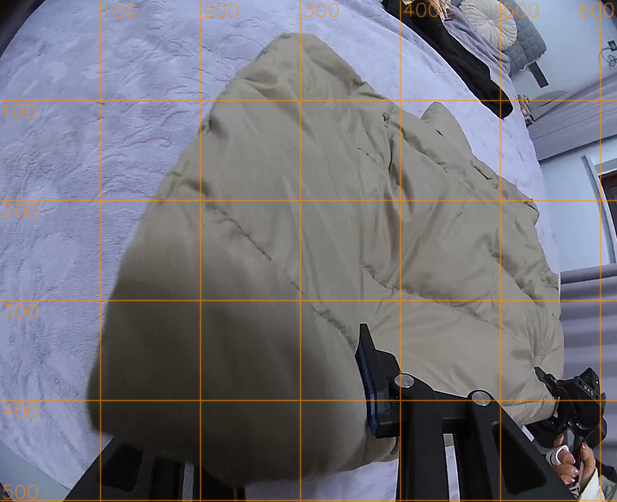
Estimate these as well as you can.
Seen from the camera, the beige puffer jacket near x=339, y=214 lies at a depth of 4.5 in.
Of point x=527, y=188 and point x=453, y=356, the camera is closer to point x=453, y=356.
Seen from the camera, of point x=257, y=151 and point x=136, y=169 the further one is point x=136, y=169.
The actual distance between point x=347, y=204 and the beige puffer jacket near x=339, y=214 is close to 0.7 in.
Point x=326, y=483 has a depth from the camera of 4.8 in.
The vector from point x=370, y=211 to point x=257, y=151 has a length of 2.8 in.
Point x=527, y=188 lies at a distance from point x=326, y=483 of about 30.5 in.
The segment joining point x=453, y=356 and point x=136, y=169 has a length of 9.6 in.
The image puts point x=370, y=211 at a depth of 5.4 in.
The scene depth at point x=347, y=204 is 5.0 in.
